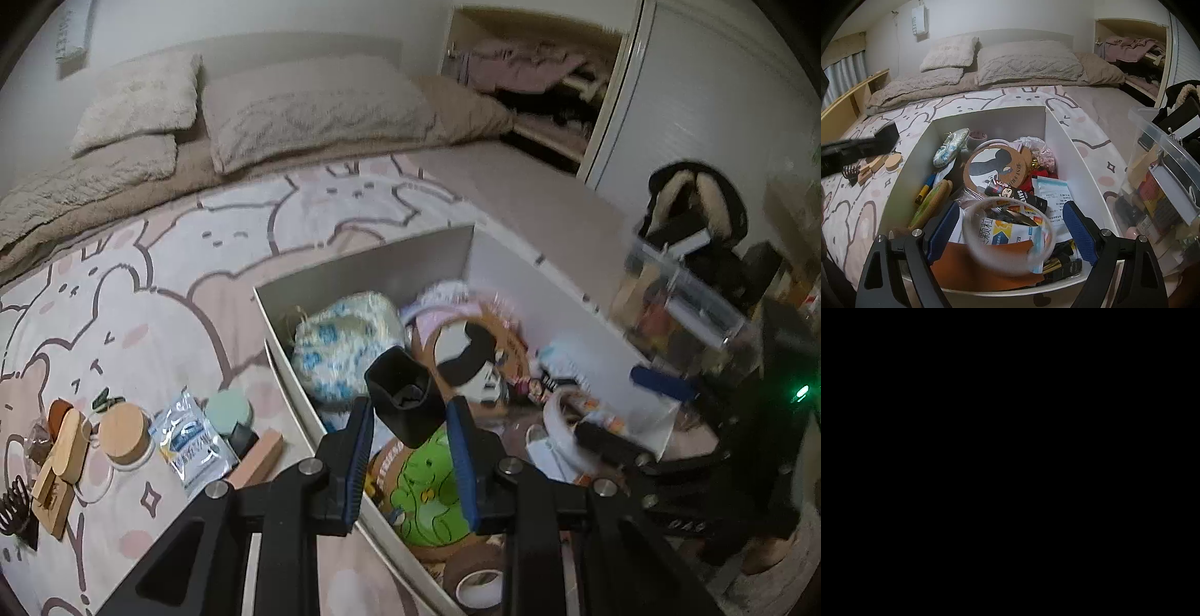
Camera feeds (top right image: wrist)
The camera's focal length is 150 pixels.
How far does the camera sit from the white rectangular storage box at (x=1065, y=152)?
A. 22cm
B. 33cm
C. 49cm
A
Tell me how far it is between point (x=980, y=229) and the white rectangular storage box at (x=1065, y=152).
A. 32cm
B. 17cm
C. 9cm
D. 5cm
B
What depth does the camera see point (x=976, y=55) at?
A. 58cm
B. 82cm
B
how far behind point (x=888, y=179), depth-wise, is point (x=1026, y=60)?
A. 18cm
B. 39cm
B
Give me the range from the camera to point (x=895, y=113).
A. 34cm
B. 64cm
B
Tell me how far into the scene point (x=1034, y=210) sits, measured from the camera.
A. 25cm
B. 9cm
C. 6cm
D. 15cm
D
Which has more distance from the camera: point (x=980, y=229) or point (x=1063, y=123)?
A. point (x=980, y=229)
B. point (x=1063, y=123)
B
